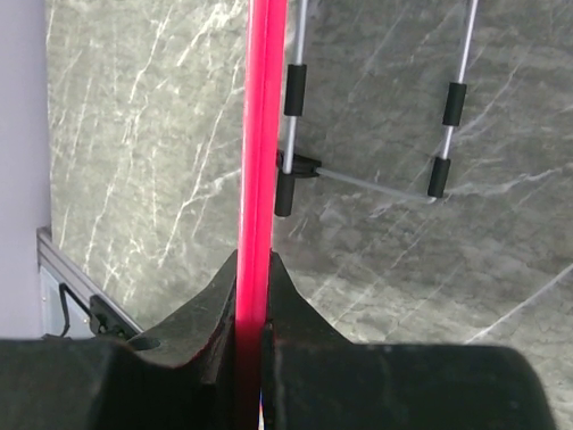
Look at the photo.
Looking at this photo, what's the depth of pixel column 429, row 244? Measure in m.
0.32
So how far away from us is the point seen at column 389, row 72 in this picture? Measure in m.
0.31
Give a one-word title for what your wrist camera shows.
Gripping
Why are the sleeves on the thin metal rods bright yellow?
The sleeves on the thin metal rods are actually black, not yellow.
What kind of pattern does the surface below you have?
It has a marble-like pattern with pale, streaky veins.
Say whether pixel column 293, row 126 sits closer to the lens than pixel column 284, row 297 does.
No.
